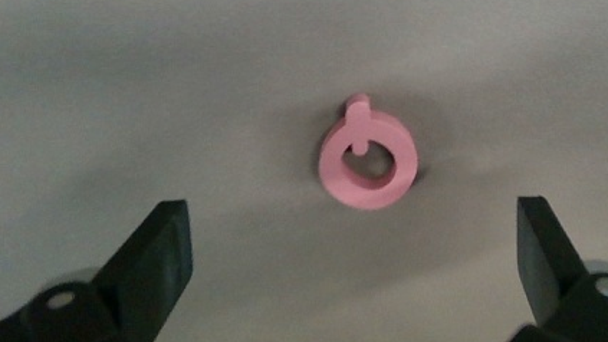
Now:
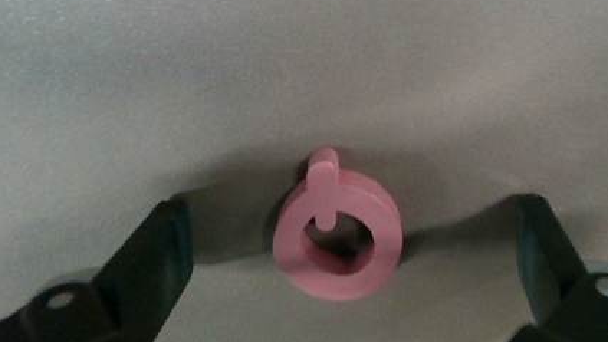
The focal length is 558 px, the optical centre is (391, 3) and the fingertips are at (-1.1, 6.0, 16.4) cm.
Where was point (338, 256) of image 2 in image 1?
[369, 173]
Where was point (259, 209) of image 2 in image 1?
[308, 139]
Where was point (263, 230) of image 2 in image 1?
[311, 156]
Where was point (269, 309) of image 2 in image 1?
[312, 219]
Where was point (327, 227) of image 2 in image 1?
[360, 152]
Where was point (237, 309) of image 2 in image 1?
[287, 219]
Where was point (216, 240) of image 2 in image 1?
[272, 165]
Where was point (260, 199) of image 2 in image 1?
[309, 131]
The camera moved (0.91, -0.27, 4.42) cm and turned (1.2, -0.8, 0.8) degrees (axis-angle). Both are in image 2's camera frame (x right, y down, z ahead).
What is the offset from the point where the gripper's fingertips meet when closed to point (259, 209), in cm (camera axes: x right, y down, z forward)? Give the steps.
In image 1: (308, 139)
Lens distortion: small
Corrected for the turn = (308, 139) rotated by (-1.2, 0.8, -0.8) degrees = (318, 152)
Disparity in x = 318 - 259 = 59 px
Pixels from centre = 318 - 391 = -73 px
Depth = (focal length * move right - pixels from centre * move ahead) / disparity = (558 * 0.91 - (-73) * 4.42) / 59 = (507.78 - (-322.66)) / 59 = 830.44 / 59 = 14.1 cm
Right of the camera = (x - centre x) * depth / focal length = (259 - 391) * 14.1 / 558 = -3.3 cm
Down from the camera = (y - centre y) * depth / focal length = (209 - 3) * 14.1 / 558 = 5.2 cm
Offset = (right, down, depth) - fingertips = (-3.3, 5.2, 14.1) - (-1.1, 6.0, 16.4) = (-2.2, -0.8, -2.3) cm
Between the fingers? maybe
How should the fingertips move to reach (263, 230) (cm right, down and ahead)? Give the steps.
In image 1: (311, 156)
Lens distortion: small
Corrected for the turn = (311, 156) rotated by (-1.2, 0.8, -0.8) degrees = (321, 169)
Disparity in y = 169 - 230 = -61 px
Pixels from centre = 169 - 3 = 166 px
Depth = (focal length * move down - pixels from centre * move ahead) / disparity = (558 * (-0.27) - 166 * 4.42) / (-61) = (-150.66 - 733.72) / (-61) = -884.38 / (-61) = 14.5 cm
Right of the camera = (x - centre x) * depth / focal length = (263 - 391) * 14.5 / 558 = -3.3 cm
Down from the camera = (y - centre y) * depth / focal length = (230 - 3) * 14.5 / 558 = 5.9 cm
Offset = (right, down, depth) - fingertips = (-3.3, 5.9, 14.5) - (-1.1, 6.0, 16.4) = (-2.2, -0.1, -1.9) cm
Between the fingers? maybe
